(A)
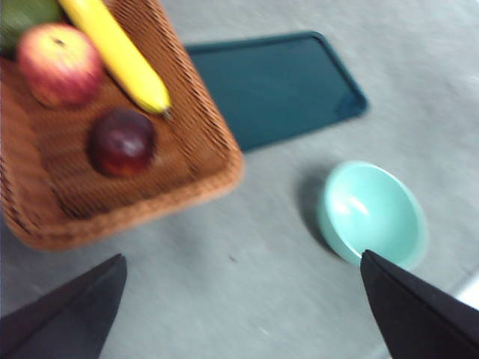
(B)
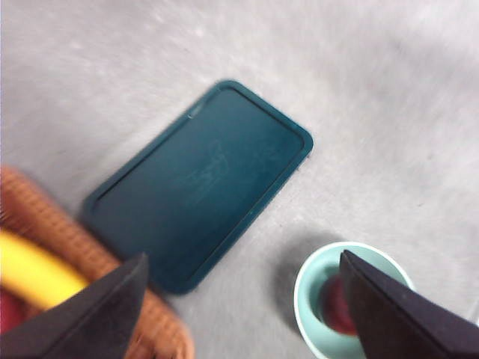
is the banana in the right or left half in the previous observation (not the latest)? left
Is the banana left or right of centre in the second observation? left
